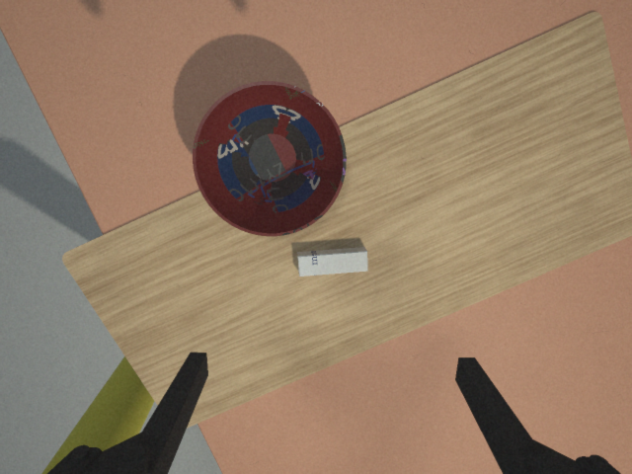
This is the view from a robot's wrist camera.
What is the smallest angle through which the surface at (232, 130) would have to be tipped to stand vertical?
37°

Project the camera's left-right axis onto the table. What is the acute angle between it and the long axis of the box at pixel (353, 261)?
3°

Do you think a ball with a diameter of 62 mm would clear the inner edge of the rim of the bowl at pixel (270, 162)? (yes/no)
yes

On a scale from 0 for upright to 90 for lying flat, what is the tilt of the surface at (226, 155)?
38°

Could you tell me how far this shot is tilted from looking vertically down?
15°

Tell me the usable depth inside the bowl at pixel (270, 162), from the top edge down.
51 mm

